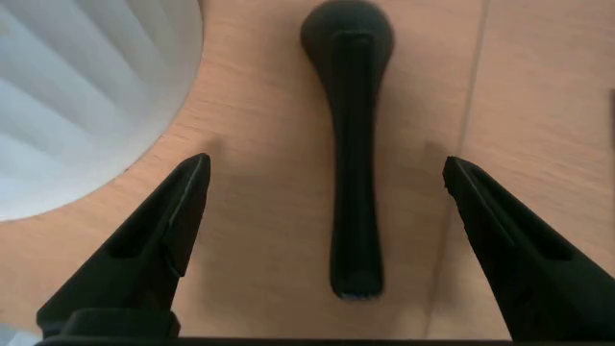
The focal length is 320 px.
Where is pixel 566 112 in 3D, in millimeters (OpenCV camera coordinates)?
(127, -29, 152)

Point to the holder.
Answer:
[77,86]

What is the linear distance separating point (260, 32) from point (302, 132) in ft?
0.20

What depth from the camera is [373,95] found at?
0.15m

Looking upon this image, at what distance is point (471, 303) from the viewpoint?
5.13 inches

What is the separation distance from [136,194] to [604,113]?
0.23 metres

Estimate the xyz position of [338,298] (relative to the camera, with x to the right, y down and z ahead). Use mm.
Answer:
(14, 54, 136)

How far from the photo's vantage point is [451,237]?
0.14 metres

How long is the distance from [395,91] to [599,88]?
0.10m

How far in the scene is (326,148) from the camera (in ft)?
0.50

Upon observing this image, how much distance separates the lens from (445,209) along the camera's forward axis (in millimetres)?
141

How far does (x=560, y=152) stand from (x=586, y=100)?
3.0 cm

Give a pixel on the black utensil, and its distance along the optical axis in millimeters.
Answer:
(352, 143), 142 millimeters

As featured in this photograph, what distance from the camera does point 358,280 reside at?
0.412ft

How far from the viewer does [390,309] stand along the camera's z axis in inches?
5.20

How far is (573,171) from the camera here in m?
0.15
